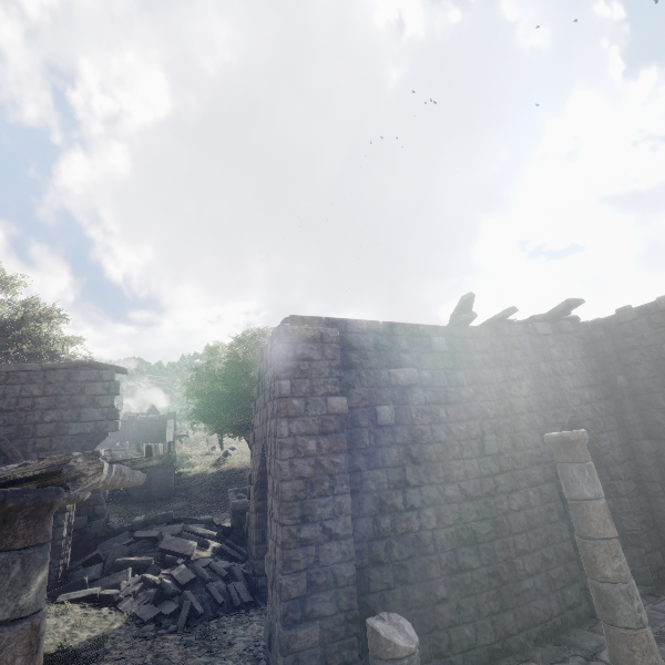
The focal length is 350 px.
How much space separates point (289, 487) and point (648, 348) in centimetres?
1052

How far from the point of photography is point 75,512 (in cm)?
1319

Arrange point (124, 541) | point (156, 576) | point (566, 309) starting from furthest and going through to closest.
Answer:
point (124, 541) → point (566, 309) → point (156, 576)

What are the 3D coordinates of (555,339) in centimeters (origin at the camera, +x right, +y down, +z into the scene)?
(661, 23, 1050)

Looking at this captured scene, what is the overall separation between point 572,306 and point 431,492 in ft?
24.3

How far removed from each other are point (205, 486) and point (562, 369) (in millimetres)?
23859

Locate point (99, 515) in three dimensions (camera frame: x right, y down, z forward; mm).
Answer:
(-8707, 6871, 13386)

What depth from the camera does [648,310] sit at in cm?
991

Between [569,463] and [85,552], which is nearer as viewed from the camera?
[569,463]

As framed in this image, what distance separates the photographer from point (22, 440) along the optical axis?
1081cm

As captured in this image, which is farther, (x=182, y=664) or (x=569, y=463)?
(x=182, y=664)

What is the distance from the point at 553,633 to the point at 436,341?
256 inches

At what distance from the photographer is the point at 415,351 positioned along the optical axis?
28.3ft

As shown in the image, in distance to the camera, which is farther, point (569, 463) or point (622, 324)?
point (622, 324)

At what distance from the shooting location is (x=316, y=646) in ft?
19.0

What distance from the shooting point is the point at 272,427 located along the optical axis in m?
7.17

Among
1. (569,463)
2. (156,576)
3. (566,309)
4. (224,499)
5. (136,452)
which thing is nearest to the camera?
(136,452)

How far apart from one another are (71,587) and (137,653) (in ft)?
15.1

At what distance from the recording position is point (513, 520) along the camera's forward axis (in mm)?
8058

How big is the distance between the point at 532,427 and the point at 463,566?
12.6 ft

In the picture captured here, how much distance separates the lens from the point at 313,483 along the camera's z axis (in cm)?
647

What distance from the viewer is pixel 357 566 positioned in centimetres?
665

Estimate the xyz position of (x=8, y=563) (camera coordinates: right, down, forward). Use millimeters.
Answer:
(-2615, 1869, 2900)
